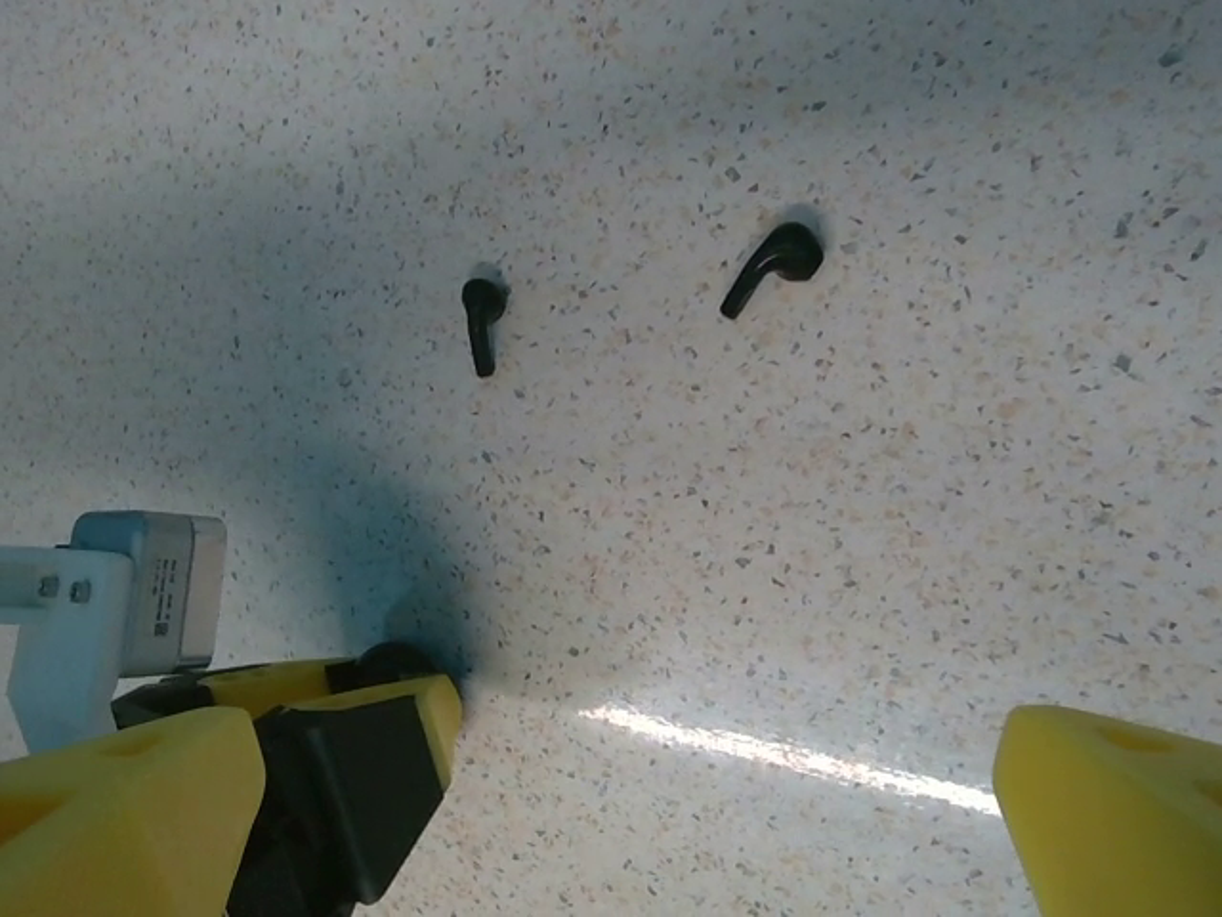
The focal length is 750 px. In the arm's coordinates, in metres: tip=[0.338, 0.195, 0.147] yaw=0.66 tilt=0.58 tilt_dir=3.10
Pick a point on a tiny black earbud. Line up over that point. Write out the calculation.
Tiny black earbud: at (791, 253)
Where the gripper would land: (833, 543)
Error right in the image ≈ -0.010 m
Error up in the image ≈ 0.080 m
Image right, in the arm's axes = (cos(yaw), sin(yaw)) = (cos(0.66), sin(0.66)) = (0.790, 0.613)
Image up, in the arm's axes = (-sin(yaw), cos(yaw)) = (-0.613, 0.790)
Move = error right × image right + error up × image up = -0.010 × (0.790, 0.613) + 0.080 × (-0.613, 0.790) = (-0.057, 0.057) m
Goal = tip + move = (0.338, 0.195) + (-0.057, 0.057) = (0.281, 0.252) m
Distance to move = √((-0.057)² + 0.057²) = 0.081 m
Already lined up (within 0.02 m)? 0.081 ≥ 0.02, so no
